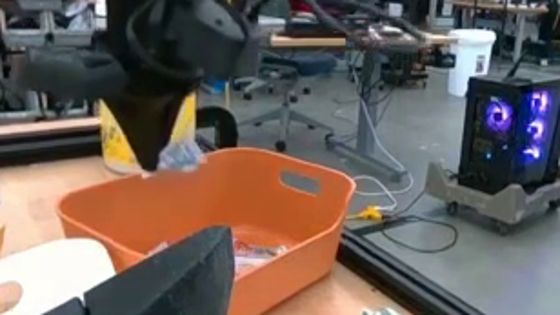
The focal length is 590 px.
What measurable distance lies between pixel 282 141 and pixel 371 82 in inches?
23.69

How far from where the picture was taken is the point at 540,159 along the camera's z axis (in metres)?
2.460

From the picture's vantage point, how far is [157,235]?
51.7cm

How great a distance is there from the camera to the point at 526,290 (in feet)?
6.580

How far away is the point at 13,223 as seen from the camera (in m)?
0.609

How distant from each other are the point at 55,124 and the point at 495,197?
1.975 m

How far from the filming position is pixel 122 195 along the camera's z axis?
48.3 cm

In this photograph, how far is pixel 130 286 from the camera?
0.081 m

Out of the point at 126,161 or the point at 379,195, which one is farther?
the point at 379,195

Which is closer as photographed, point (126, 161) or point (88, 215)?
point (88, 215)

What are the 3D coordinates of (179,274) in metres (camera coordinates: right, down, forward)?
(-0.014, 0.016, 0.086)

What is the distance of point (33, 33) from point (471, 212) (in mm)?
1898

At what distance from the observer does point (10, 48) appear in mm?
2033

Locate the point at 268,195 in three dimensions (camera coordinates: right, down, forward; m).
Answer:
(-0.009, 0.035, 0.552)

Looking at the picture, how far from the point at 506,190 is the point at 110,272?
2.268 m

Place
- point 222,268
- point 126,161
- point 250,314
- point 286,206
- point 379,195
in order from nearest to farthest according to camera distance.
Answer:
point 222,268 < point 250,314 < point 286,206 < point 126,161 < point 379,195

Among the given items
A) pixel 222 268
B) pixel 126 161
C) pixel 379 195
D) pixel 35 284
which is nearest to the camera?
pixel 222 268

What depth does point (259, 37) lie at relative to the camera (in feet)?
1.296

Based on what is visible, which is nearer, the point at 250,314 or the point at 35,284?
the point at 35,284

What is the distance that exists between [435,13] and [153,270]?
4.839 meters

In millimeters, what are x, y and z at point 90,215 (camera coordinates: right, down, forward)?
(-141, 43, 463)

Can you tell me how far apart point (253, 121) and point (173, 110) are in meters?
3.089

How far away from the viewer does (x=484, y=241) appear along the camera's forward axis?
2.344 meters
